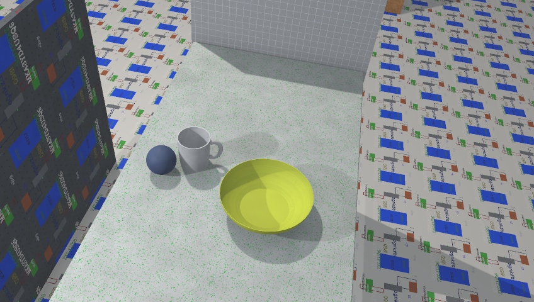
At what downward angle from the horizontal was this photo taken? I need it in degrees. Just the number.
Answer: 45
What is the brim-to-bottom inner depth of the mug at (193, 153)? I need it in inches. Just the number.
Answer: 2.8
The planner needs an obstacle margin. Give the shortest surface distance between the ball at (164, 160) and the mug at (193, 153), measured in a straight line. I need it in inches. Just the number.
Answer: 0.3
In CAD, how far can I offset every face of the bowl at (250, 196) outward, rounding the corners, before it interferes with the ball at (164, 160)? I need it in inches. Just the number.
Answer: 4.8
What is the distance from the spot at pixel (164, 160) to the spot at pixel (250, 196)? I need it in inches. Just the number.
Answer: 8.0
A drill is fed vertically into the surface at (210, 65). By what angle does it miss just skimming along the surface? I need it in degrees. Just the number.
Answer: 90
